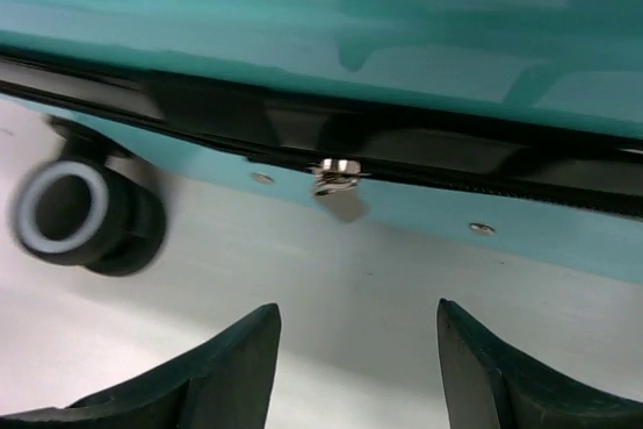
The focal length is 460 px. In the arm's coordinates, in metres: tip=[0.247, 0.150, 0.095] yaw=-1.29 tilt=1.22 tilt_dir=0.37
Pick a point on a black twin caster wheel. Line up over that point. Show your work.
Black twin caster wheel: at (81, 214)
Spot straight below the gripper: (398, 342)
Gap right in the image ≈ -0.158 m
Gap up in the image ≈ 0.066 m
Image right, in the arm's axes = (cos(yaw), sin(yaw)) = (cos(-1.29), sin(-1.29)) = (0.277, -0.961)
Image up, in the arm's axes = (-sin(yaw), cos(yaw)) = (0.961, 0.277)
Move = gap right × image right + gap up × image up = -0.158 × (0.277, -0.961) + 0.066 × (0.961, 0.277) = (0.020, 0.170) m
Goal = tip + move = (0.247, 0.150) + (0.020, 0.170) = (0.267, 0.320) m
Distance to move = √(0.020² + 0.170²) = 0.171 m
Already lined up (within 0.02 m)? 0.171 ≥ 0.02, so no
